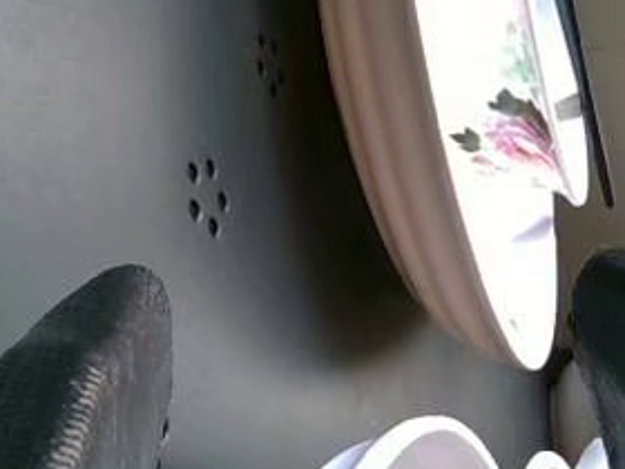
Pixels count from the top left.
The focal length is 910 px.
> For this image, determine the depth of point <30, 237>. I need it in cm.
Roughly 13.1 cm.
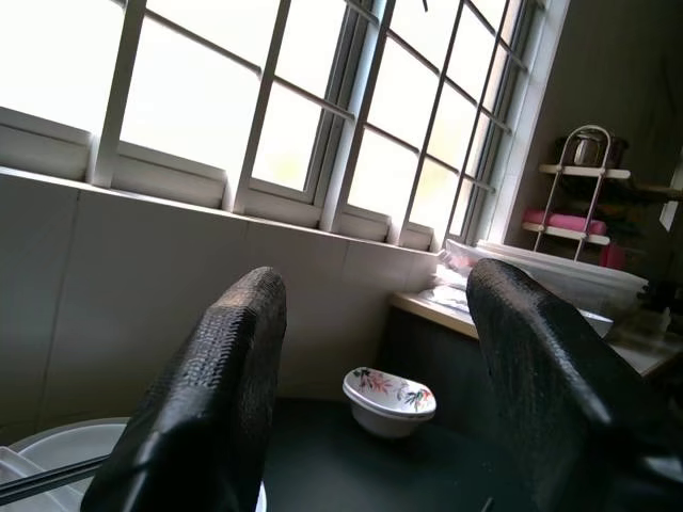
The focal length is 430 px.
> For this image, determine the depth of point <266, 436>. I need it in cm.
Roughly 7.4 cm.
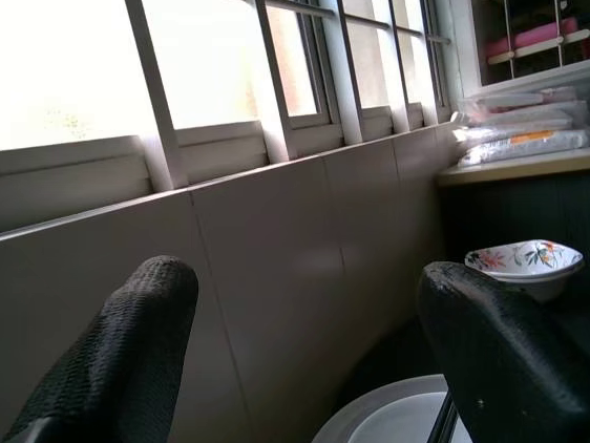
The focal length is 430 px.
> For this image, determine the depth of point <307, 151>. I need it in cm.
Roughly 60.6 cm.
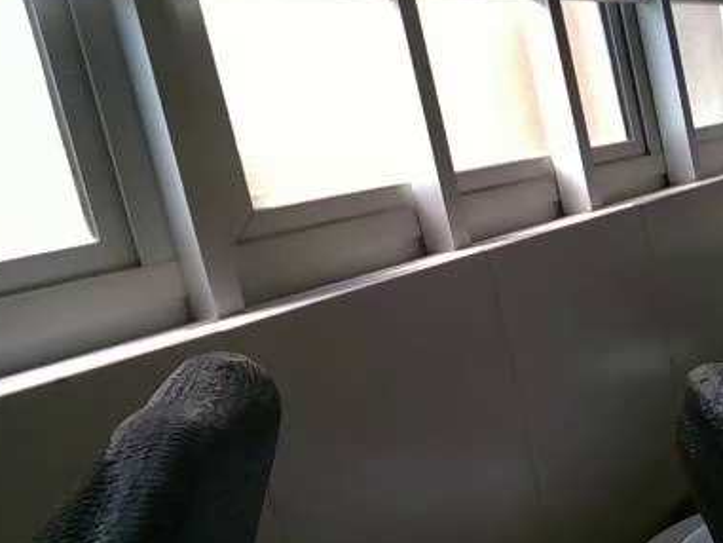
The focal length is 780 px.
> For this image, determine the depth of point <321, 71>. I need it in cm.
Roughly 55.2 cm.
